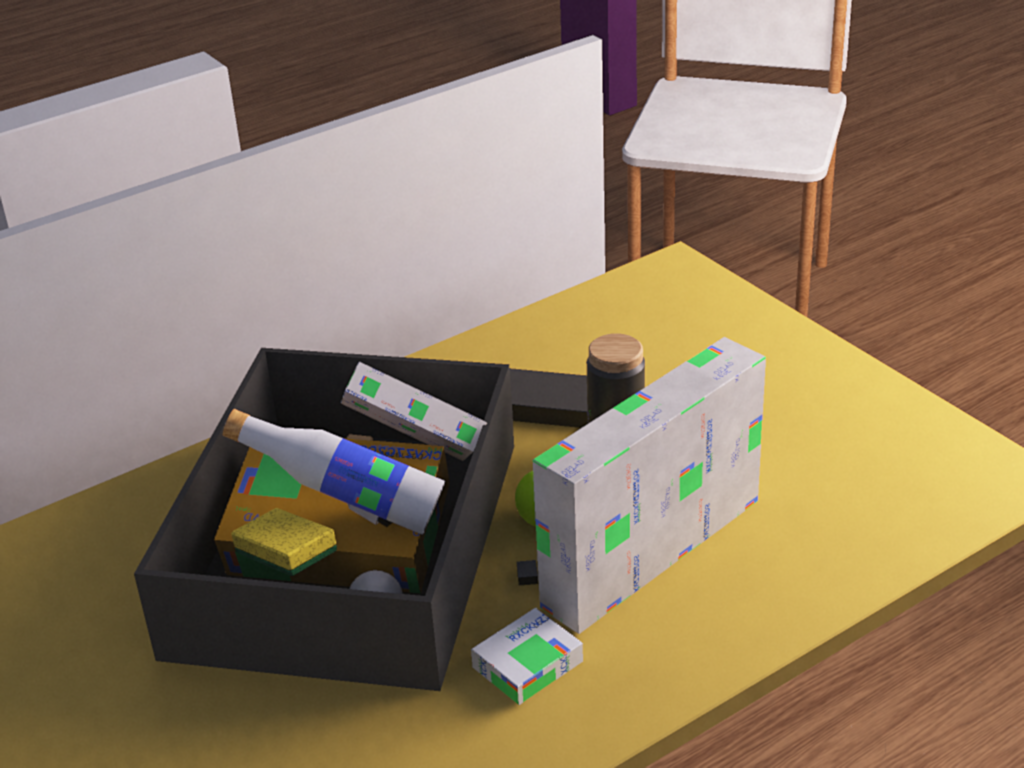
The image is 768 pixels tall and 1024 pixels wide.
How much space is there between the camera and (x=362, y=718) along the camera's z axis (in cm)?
152.9

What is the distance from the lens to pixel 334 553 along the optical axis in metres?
1.641

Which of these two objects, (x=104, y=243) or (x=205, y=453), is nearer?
(x=205, y=453)

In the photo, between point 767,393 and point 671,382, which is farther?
point 767,393

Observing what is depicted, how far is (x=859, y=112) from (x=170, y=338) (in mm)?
2944

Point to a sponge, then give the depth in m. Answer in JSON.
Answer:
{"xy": [284, 541], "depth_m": 1.581}

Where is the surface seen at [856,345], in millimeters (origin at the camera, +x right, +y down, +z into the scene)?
(780, -87, 3548)

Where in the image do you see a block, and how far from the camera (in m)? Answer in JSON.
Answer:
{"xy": [527, 572], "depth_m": 1.672}

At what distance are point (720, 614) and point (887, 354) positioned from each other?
6.607ft

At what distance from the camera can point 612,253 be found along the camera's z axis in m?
3.932

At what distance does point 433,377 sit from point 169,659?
1.470ft

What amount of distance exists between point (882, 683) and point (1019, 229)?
165.3cm

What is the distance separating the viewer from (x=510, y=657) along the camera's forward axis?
155.0 centimetres

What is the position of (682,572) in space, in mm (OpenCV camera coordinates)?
(183, 202, 1678)

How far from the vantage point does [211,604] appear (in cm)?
154.2

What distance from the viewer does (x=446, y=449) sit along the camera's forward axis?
1.764m

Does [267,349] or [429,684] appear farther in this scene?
[267,349]

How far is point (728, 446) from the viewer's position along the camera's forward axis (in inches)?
65.86

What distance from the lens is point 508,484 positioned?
1.815 m
